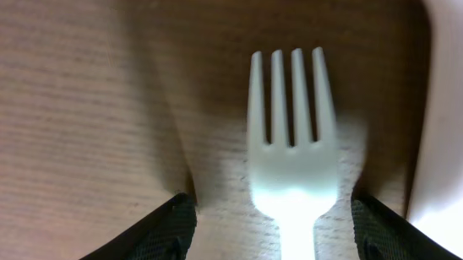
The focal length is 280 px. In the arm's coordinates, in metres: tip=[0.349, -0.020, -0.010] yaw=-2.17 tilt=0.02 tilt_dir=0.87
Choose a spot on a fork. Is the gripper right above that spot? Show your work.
Fork: pixel (294, 171)
Spot straight below the gripper: (267, 208)
Error right in the image ≈ 0.008 m
Error up in the image ≈ 0.019 m
Image right, in the arm's axes = (cos(yaw), sin(yaw)) = (cos(-2.17), sin(-2.17)) = (-0.564, -0.826)
Image up, in the arm's axes = (-sin(yaw), cos(yaw)) = (0.826, -0.564)
Move = error right × image right + error up × image up = 0.008 × (-0.564, -0.826) + 0.019 × (0.826, -0.564) = (0.011, -0.017) m
Goal = tip + move = (0.349, -0.020) + (0.011, -0.017) = (0.360, -0.037) m
Distance to move = √(0.011² + (-0.017)²) = 0.02025 m
Lined up (within 0.02 m)? 0.02025 ≥ 0.02, so no
